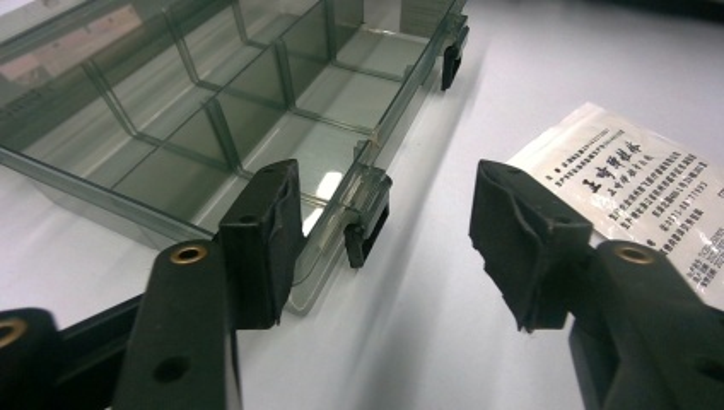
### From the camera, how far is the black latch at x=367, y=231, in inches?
4.8 in

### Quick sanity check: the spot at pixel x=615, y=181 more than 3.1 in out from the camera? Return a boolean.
true

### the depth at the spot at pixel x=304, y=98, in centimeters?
20.3 cm

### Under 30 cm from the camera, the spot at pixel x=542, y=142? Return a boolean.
true

